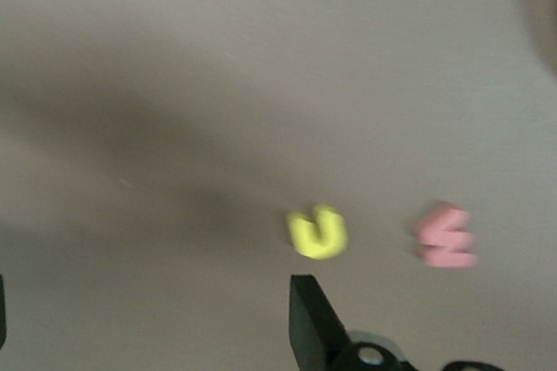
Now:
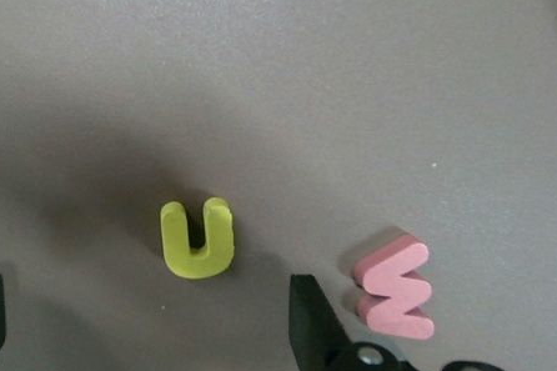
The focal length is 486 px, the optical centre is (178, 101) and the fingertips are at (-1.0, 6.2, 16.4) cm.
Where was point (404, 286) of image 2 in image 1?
[451, 237]
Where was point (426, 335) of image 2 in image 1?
[473, 264]
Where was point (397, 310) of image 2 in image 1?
[448, 252]
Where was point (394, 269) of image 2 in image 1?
[442, 227]
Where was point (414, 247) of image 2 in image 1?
[456, 213]
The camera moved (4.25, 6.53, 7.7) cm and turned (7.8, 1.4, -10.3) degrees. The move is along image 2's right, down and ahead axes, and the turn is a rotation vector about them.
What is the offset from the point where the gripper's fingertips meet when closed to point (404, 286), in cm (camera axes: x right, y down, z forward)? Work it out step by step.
Same point in image 1: (451, 237)
Lens distortion: small
Corrected for the turn = (451, 237) rotated by (-7.8, -1.4, 10.3) degrees = (415, 358)
Shift in y = 358 - 286 = 72 px
Pixels from centre = 358 - 101 = 257 px
Depth = (focal length · move down - pixels from centre · move ahead) / shift = (486 · 6.53 - 257 · 7.7) / 72 = (3173.58 - 1978.9) / 72 = 1194.68 / 72 = 16.6 cm
Right of the camera = (x - centre x) · depth / focal length = (404 - 178) · 16.6 / 486 = 7.7 cm
Down from the camera = (y - centre y) · depth / focal length = (286 - 101) · 16.6 / 486 = 6.3 cm
Offset = (right, down, depth) - fingertips = (7.7, 6.3, 16.6) - (-1.0, 6.2, 16.4) = (8.7, 0.1, 0.2) cm
Between the fingers? no
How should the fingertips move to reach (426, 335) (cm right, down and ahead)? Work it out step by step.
Same point in image 1: (473, 264)
Lens distortion: small
Corrected for the turn = (473, 264) rotated by (-7.8, -1.4, 10.3) degrees = (434, 391)
Shift in y = 391 - 335 = 56 px
Pixels from centre = 391 - 101 = 290 px
Depth = (focal length · move down - pixels from centre · move ahead) / shift = (486 · 6.53 - 290 · 7.7) / 56 = (3173.58 - 2233) / 56 = 940.58 / 56 = 16.8 cm
Right of the camera ≈ 8.7 cm
Down from the camera ≈ 8.2 cm
Offset = (right, down, depth) - fingertips = (8.7, 8.2, 16.8) - (-1.0, 6.2, 16.4) = (9.7, 2.0, 0.4) cm
Between the fingers? no
